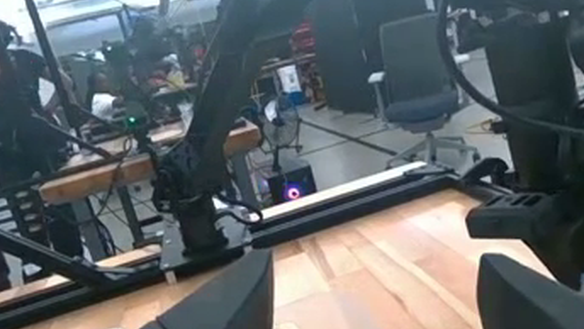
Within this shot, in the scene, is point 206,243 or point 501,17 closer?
point 501,17

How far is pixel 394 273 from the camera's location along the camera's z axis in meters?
0.583

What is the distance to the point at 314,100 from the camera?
5.411m

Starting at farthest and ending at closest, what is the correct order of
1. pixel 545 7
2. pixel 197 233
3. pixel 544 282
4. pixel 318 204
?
pixel 318 204, pixel 197 233, pixel 545 7, pixel 544 282

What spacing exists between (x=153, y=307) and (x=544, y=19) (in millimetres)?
540

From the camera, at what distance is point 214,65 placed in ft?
1.922

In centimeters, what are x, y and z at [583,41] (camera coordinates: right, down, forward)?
(19.0, -8.0, 34.4)

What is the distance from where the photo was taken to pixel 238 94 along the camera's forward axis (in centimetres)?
61.0

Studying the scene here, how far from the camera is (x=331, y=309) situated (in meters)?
0.535

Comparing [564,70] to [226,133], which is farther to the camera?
[226,133]

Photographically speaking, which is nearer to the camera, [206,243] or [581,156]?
[581,156]

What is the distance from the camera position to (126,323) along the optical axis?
2.146ft

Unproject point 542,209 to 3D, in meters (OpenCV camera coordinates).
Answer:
(0.166, 0.030, 0.349)

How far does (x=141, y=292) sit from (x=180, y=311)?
694mm

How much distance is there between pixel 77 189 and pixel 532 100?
1764 millimetres

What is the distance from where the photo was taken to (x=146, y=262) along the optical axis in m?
0.802

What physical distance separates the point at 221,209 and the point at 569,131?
1.707 ft

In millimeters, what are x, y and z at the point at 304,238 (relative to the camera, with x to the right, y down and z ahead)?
(19, 105, 770)

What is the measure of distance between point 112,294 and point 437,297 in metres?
0.450

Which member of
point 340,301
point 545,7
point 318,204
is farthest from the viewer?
point 318,204

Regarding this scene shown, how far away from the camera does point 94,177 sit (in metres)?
1.900

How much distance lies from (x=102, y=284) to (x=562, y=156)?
1.984ft

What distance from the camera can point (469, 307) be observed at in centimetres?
47.7
